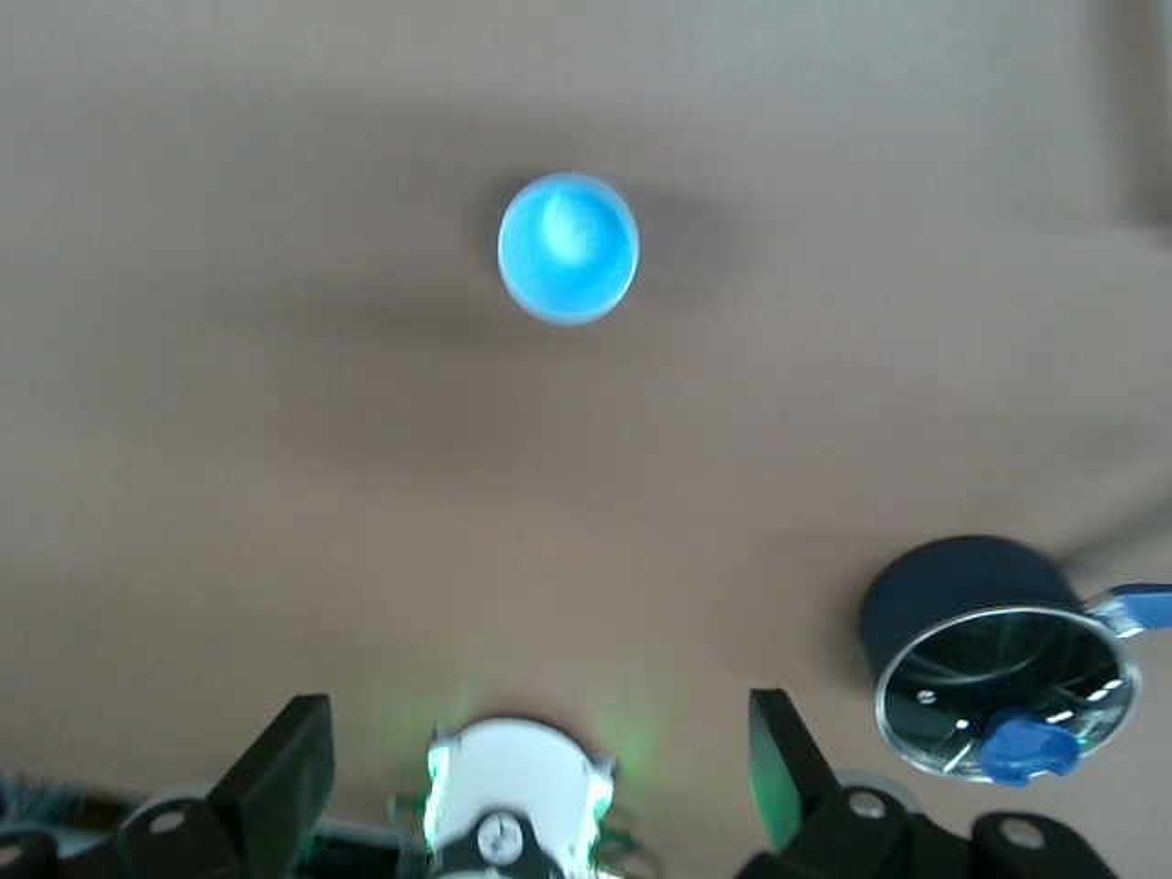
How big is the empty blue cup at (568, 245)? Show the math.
True span ≈ 9.2 cm
Opposite edges: (568, 174), (568, 325)
Apparent span = 325 - 174 = 151 px
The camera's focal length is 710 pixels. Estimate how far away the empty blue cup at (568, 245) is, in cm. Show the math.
Distance = focal length * true span / apparent span = 710 * 9.2 / 151 = 43.3 cm
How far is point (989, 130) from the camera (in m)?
0.40
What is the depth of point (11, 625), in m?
0.72
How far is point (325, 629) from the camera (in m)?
0.67
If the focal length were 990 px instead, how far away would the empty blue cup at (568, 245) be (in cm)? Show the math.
Distance = focal length * true span / apparent span = 990 * 9.2 / 151 = 60.3 cm
